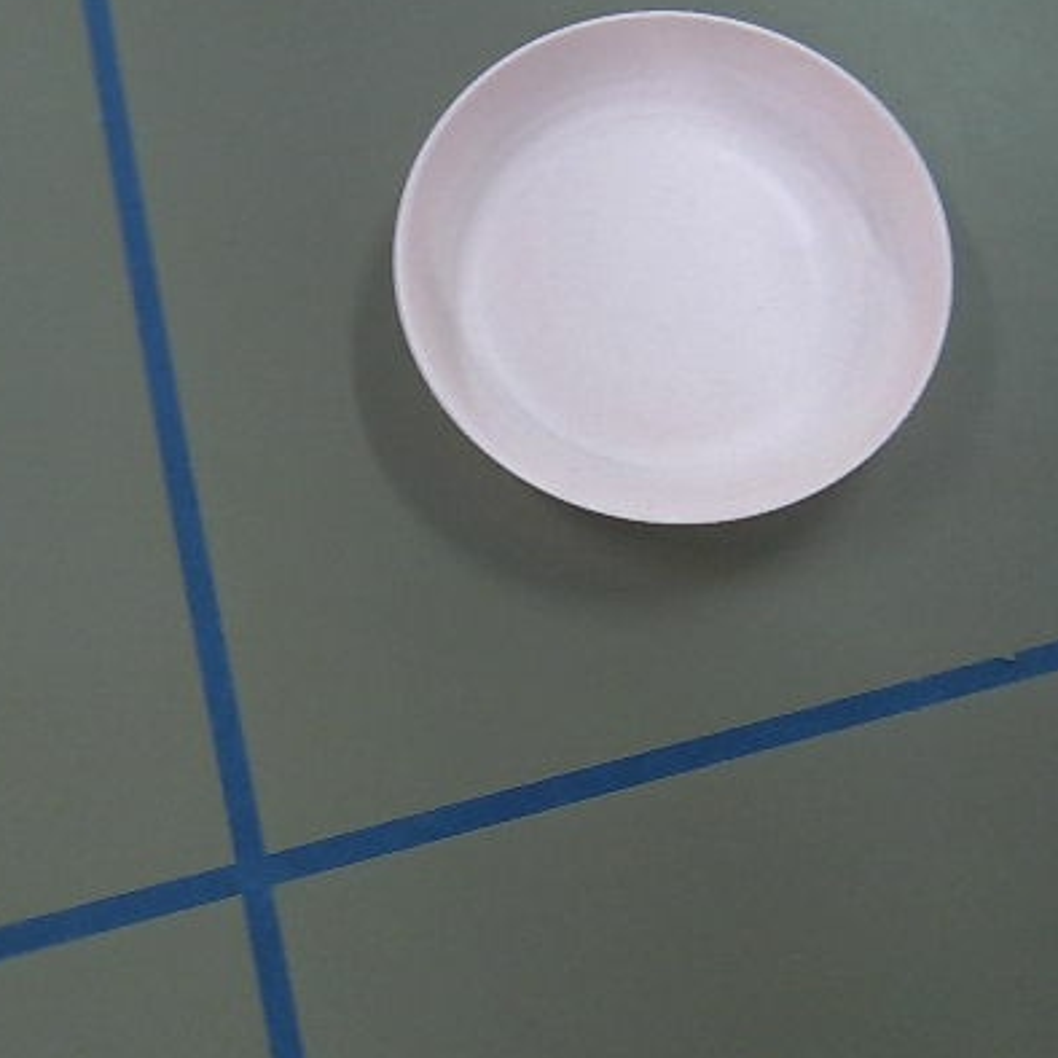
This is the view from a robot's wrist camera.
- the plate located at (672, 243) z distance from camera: 0.476 metres
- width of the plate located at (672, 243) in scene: 0.201 metres
